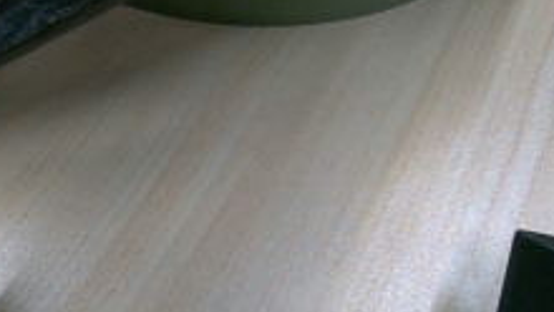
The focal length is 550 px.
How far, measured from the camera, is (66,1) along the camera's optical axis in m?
0.085

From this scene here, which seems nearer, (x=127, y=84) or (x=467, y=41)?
(x=127, y=84)

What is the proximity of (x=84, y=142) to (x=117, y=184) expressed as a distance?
0.013 meters

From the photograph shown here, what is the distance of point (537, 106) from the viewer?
135 mm

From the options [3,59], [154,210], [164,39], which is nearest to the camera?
[3,59]

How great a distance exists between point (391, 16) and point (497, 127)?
37mm

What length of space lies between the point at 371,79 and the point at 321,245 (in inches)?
1.75

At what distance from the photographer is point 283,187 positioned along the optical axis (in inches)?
4.45

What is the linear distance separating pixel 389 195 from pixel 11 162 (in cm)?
7.8

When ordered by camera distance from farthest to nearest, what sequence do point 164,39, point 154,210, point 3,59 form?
1. point 164,39
2. point 154,210
3. point 3,59

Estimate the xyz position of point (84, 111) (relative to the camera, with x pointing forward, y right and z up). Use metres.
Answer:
(0.115, -0.042, 0.010)

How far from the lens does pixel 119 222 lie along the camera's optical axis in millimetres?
103

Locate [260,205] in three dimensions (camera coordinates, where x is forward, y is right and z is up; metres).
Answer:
(0.110, -0.004, -0.010)

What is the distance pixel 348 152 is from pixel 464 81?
0.035 m

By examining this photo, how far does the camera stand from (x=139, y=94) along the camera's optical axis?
12.0 centimetres

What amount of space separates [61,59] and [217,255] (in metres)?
0.060

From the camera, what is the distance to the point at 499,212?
0.118m

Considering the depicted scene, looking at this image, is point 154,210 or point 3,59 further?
point 154,210

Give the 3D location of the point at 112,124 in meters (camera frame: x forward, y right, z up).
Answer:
(0.115, -0.036, 0.007)

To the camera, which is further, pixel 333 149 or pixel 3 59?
pixel 333 149

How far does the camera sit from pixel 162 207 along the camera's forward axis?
106mm

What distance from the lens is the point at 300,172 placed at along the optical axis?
0.380 ft

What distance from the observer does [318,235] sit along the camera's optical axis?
0.109 m
